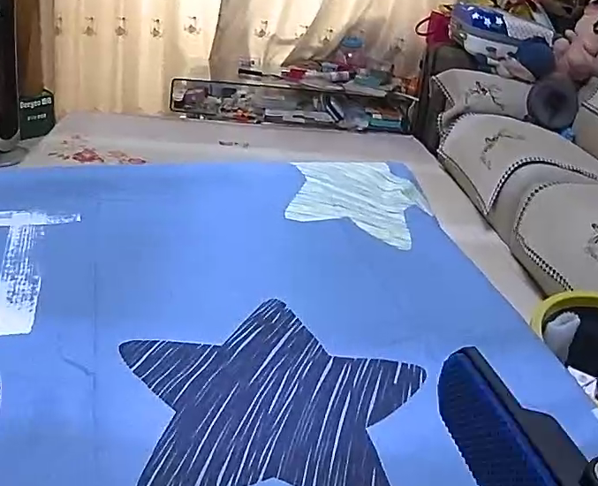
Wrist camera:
- Point (x=476, y=87) vs point (x=563, y=283): how much deeper into the scene is the first? In metres, please.
- 0.88 meters.
- Estimate how far from the lens point (x=79, y=300) is. In metres, please.
- 0.42 meters.
- For my depth test, please say which of point (x=494, y=60) and point (x=89, y=63) is the farther object.
- Point (x=89, y=63).
- Kindly provide the distance between point (x=89, y=63) and point (x=563, y=283). In metres, please.
- 2.64 meters.
- Estimate depth: point (x=187, y=17). In metres, please.
- 2.81 meters.
- Is point (x=166, y=88) less than 4 meters from the camera?
- Yes.
